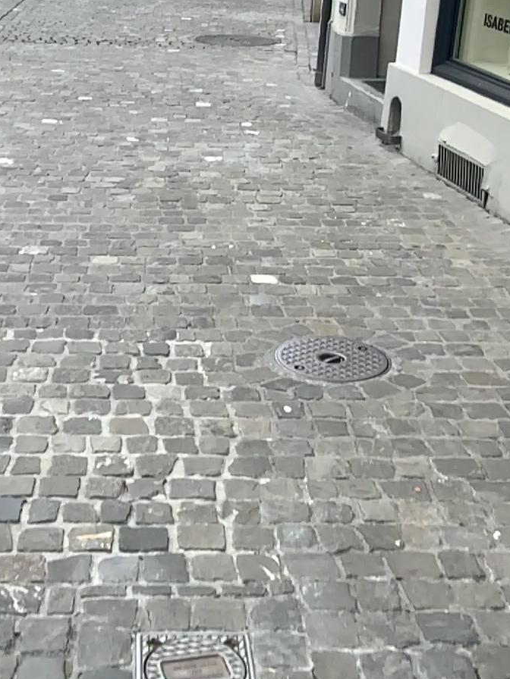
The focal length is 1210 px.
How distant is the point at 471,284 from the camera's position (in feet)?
13.9

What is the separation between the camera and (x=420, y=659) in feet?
7.31

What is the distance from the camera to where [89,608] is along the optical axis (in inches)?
91.4

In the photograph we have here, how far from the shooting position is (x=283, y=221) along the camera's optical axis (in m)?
4.82

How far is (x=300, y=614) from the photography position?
2.34m

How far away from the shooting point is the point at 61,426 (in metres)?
3.03

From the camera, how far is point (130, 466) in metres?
2.85

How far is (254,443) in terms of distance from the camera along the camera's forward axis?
3.00 m

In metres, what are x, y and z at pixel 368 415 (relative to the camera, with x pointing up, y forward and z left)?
(-0.19, 3.19, -0.29)

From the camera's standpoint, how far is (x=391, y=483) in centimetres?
284
